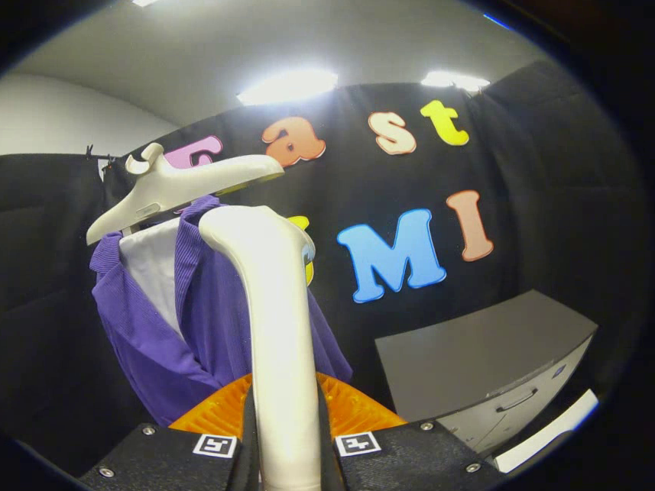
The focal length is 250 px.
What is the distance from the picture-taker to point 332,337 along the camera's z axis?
335 millimetres

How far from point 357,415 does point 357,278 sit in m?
0.800

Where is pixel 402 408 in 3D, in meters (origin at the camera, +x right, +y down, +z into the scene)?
(0.140, 0.300, 0.316)

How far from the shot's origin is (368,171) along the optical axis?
0.886 m

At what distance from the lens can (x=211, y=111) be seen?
2.563 metres

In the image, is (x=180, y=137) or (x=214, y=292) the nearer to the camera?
(x=214, y=292)

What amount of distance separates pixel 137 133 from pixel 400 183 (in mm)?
2485

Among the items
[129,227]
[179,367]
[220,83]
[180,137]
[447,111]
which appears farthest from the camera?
[220,83]

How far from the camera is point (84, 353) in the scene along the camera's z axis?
462mm

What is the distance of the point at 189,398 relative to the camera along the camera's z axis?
28.2 cm

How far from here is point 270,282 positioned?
0.413 ft

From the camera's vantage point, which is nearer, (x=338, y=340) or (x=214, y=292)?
(x=214, y=292)

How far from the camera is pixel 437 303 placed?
0.882 m

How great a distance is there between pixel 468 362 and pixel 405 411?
176mm

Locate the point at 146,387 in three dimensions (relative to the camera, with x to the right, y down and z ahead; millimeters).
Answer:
(-300, 278, 275)

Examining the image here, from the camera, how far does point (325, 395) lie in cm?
10.0

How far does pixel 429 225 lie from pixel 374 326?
47.4 cm

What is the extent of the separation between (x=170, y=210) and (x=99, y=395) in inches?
33.65

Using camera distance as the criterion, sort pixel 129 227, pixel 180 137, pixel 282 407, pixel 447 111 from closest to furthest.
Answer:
pixel 282 407, pixel 129 227, pixel 180 137, pixel 447 111

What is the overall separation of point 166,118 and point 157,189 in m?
3.174

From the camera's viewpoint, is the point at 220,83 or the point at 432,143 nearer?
the point at 432,143

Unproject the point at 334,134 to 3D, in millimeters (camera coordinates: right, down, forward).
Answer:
(43, -493, 881)

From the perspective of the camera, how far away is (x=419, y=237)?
88.2 centimetres
